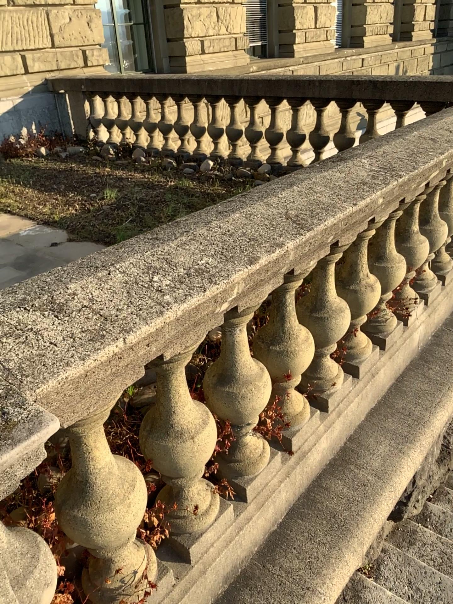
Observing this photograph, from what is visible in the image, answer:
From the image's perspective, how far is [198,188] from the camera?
4.17 m

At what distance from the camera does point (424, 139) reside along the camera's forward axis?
6.19ft

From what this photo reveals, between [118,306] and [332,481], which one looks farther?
[332,481]

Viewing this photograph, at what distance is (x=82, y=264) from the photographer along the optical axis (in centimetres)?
100

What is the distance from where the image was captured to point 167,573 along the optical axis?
132cm

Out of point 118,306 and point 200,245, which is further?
point 200,245

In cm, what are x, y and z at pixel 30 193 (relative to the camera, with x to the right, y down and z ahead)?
(-171, -89, 440)

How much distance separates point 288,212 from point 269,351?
0.51m

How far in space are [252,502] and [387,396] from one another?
0.97m

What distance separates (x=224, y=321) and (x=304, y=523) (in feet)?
2.69

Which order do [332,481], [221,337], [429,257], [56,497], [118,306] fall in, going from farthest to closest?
[429,257] > [332,481] > [221,337] > [56,497] > [118,306]

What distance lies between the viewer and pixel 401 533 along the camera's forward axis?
246 centimetres

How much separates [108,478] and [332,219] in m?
0.83

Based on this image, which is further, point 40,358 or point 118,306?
point 118,306

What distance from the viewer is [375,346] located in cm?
219

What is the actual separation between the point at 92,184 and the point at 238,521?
3.67 m

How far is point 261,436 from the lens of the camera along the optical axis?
5.56ft

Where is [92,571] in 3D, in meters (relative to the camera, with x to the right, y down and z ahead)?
(-0.32, 0.65, 1.19)

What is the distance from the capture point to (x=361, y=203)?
55.9 inches

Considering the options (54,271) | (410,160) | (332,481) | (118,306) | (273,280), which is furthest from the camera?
(332,481)

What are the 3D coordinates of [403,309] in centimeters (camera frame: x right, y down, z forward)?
(84, 6, 238)

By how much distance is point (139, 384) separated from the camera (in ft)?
4.88

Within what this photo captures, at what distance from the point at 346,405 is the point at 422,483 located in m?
1.34
